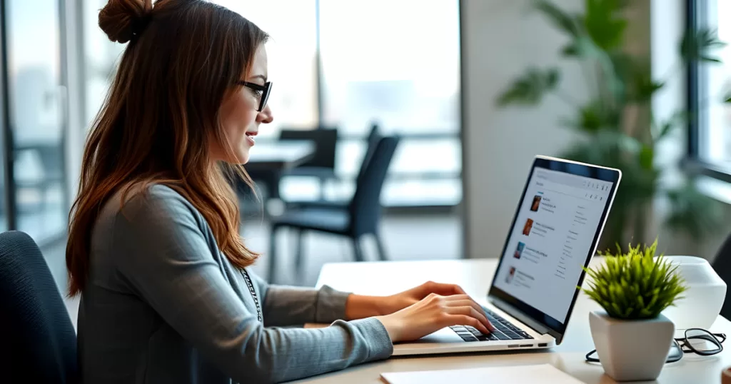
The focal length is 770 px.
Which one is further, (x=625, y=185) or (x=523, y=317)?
(x=625, y=185)

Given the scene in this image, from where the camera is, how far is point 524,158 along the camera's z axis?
391 centimetres

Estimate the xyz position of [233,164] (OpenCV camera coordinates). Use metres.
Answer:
(-0.23, -0.05, 1.37)

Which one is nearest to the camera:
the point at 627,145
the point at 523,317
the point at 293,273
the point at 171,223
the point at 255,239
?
the point at 171,223

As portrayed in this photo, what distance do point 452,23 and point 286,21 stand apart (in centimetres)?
157

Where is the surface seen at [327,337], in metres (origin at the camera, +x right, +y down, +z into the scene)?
(-0.05, 0.21, 1.10)

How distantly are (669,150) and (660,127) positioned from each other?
1.30ft

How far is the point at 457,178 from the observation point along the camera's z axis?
7.57 meters

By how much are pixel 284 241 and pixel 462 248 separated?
281 cm

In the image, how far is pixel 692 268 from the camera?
1209 mm

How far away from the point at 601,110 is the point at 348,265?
2145mm

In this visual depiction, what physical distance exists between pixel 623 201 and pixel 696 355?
246 cm

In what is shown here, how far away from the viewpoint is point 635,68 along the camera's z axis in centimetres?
361

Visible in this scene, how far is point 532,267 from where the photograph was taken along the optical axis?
1.36 metres

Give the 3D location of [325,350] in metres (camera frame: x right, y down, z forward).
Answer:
(-0.06, 0.22, 1.09)

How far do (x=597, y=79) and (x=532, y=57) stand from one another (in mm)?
341

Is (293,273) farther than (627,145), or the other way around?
(293,273)

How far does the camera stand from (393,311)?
1.40 m

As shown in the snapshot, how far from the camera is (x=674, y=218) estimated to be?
339cm

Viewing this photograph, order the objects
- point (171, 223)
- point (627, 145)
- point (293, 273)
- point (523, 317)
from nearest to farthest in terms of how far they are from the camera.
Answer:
point (171, 223) < point (523, 317) < point (627, 145) < point (293, 273)

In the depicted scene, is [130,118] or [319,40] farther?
[319,40]

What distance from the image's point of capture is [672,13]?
3.82 meters

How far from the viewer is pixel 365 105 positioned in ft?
24.7
